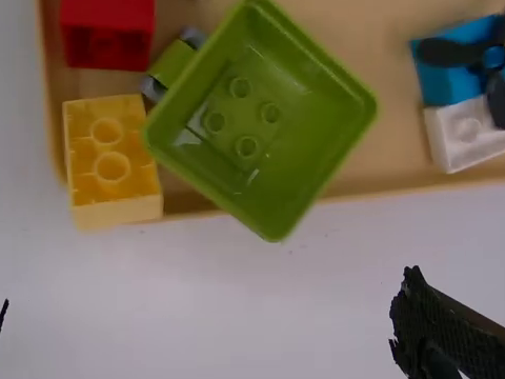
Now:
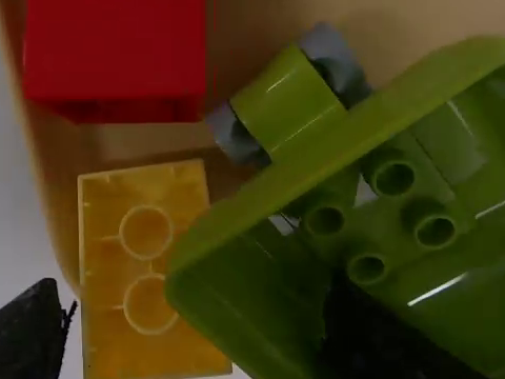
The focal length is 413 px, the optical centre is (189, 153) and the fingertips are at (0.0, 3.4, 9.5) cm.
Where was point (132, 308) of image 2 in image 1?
[99, 171]
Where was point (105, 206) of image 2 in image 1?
[84, 120]
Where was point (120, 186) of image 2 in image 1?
[89, 112]
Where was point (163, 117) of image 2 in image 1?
[121, 63]
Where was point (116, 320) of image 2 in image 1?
[90, 180]
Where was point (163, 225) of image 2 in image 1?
[117, 131]
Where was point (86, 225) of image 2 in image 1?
[70, 130]
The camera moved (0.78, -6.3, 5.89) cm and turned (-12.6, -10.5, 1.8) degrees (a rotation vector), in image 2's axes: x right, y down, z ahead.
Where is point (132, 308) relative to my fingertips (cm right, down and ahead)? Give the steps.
Match in image 1: (99, 171)
Lens distortion: small
With the camera's turn undone = (99, 171) rotated by (12.6, 10.5, -1.8) degrees = (175, 81)
Disparity in y = 81 - 308 = -227 px
Pixels from centre = 81 - 153 = -72 px
Depth = (focal length · move down - pixels from centre · move ahead) / disparity = (413 · (-6.3) - (-72) · 5.89) / (-227) = (-2601.9 - (-424.08)) / (-227) = -2177.82 / (-227) = 9.6 cm
Right of the camera = (x - centre x) · depth / focal length = (132 - 189) · 9.6 / 413 = -1.3 cm
Down from the camera = (y - centre y) · depth / focal length = (308 - 153) · 9.6 / 413 = 3.6 cm
Offset = (right, down, depth) - fingertips = (-1.3, 3.6, 9.6) - (0.0, 3.4, 9.5) = (-1.3, 0.2, 0.1) cm
Between the fingers? yes
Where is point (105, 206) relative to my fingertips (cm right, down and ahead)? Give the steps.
Match in image 1: (84, 120)
Lens distortion: small
With the camera's turn undone = (84, 120) rotated by (12.6, 10.5, -1.8) degrees = (157, 30)
Disparity in y = 30 - 206 = -176 px
Pixels from centre = 30 - 153 = -123 px
Depth = (focal length · move down - pixels from centre · move ahead) / disparity = (413 · (-6.3) - (-123) · 5.89) / (-176) = (-2601.9 - (-724.47)) / (-176) = -1877.43 / (-176) = 10.7 cm
Right of the camera = (x - centre x) · depth / focal length = (105 - 189) · 10.7 / 413 = -2.2 cm
Down from the camera = (y - centre y) · depth / focal length = (206 - 153) · 10.7 / 413 = 1.4 cm
Offset = (right, down, depth) - fingertips = (-2.2, 1.4, 10.7) - (0.0, 3.4, 9.5) = (-2.2, -2.0, 1.2) cm
Between the fingers? no
